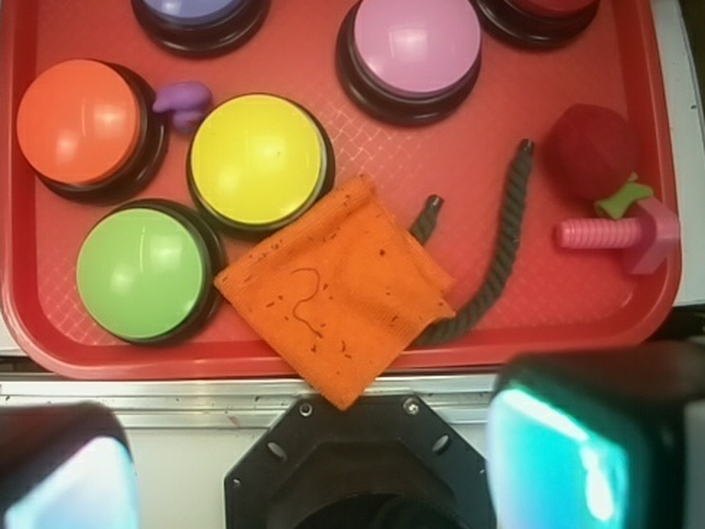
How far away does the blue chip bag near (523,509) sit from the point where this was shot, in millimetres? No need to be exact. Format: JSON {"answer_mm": null}
Find the distance between the point at (236,369) and the orange button near (77,122). In millimetres, please. No need to be exact. Format: JSON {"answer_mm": 162}
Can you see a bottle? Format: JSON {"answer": false}
